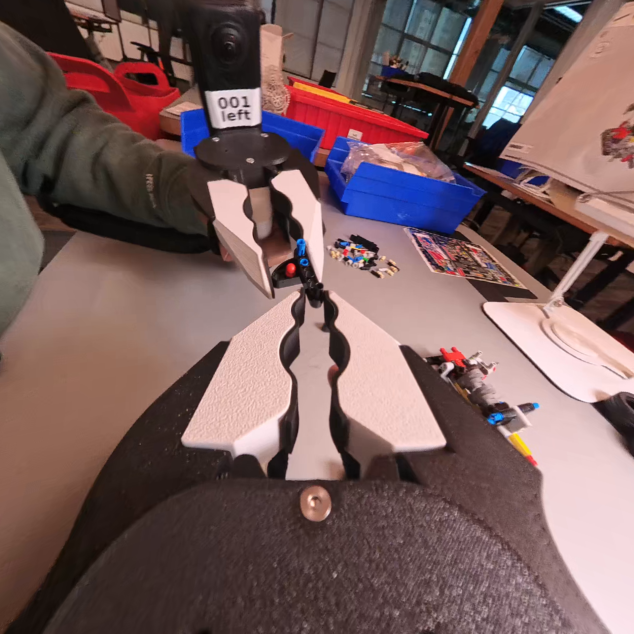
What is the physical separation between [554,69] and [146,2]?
5516mm

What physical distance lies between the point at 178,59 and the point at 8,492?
5.50 meters

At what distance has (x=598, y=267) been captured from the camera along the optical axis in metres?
2.19

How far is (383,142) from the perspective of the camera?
30.99 inches

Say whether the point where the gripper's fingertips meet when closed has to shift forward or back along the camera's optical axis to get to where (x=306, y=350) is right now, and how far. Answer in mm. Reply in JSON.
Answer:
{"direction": "forward", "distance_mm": 106}

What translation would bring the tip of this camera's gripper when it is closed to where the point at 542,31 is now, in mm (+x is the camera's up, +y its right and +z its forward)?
(4597, 3642, 4140)

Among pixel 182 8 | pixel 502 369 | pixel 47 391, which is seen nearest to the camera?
pixel 182 8

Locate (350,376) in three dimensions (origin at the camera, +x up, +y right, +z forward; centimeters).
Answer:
(-1.8, 1.0, 8.2)

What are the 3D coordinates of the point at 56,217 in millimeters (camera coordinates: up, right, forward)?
(119, -310, 317)

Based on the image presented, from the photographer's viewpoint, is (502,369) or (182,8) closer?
(182,8)

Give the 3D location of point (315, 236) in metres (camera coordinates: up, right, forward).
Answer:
(0.051, -0.001, 0.170)

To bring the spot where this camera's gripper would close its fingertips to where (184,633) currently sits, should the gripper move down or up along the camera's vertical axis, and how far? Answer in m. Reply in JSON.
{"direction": "down", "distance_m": 0.058}

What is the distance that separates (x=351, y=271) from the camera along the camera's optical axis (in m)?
0.39

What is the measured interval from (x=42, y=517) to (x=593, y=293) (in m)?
2.30

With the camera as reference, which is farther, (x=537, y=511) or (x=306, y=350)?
(x=306, y=350)

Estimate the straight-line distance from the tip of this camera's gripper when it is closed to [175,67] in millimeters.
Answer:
5596

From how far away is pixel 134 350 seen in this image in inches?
8.48

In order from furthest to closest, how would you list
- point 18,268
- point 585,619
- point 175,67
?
point 175,67
point 18,268
point 585,619

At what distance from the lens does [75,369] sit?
0.19 meters

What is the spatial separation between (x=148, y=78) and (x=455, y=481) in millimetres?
1488

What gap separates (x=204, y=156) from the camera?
19.9cm

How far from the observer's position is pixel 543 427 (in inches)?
10.24

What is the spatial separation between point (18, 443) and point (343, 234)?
448mm

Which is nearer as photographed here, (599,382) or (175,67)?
(599,382)

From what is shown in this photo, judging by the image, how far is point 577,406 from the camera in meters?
0.29

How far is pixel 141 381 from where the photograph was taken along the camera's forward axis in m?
0.20

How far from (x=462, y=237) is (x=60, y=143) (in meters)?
0.70
